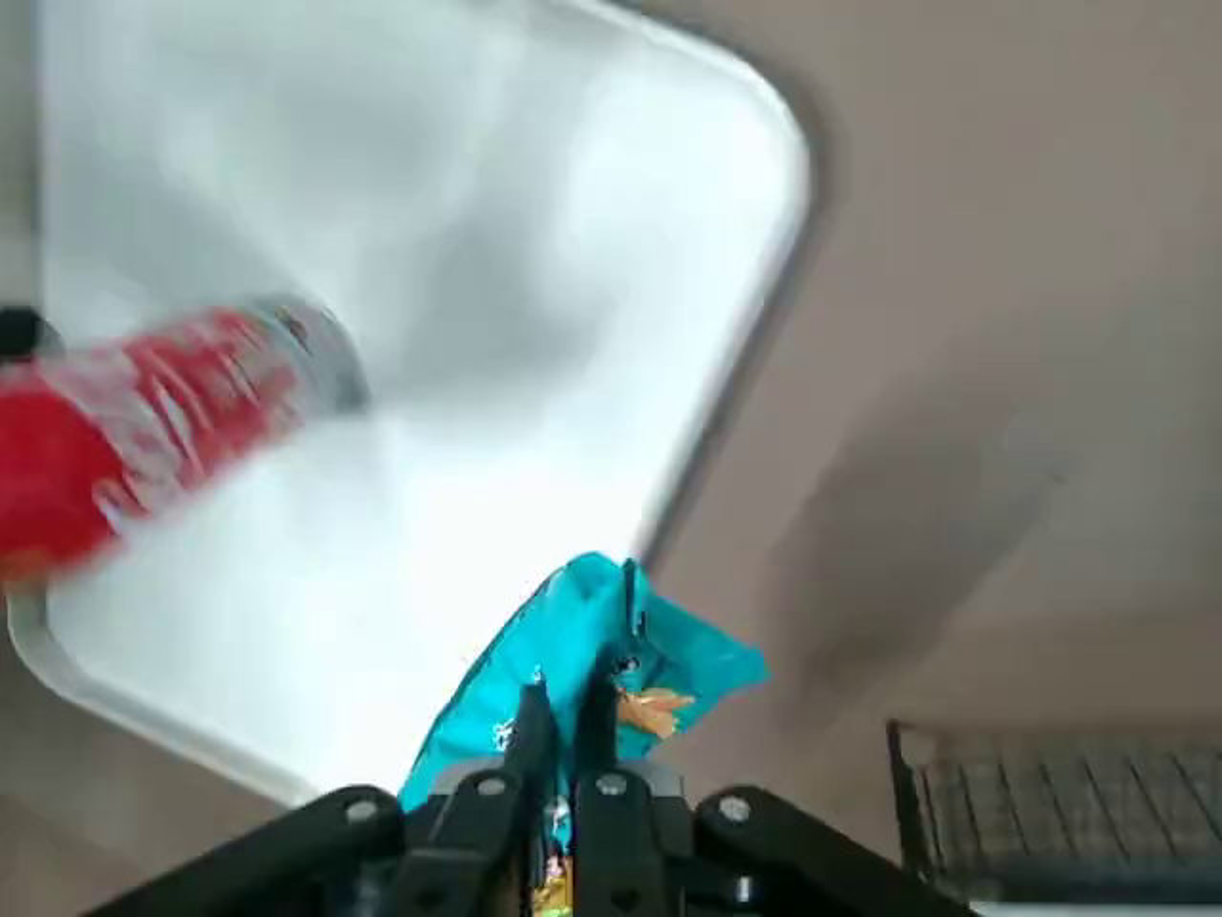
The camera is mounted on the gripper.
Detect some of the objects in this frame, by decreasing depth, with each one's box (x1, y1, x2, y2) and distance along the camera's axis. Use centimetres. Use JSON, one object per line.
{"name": "black wire rack", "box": [888, 724, 1222, 904], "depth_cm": 27.0}
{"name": "white tray", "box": [10, 0, 810, 802], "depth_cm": 24.6}
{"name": "red bottle", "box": [0, 298, 365, 581], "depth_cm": 19.1}

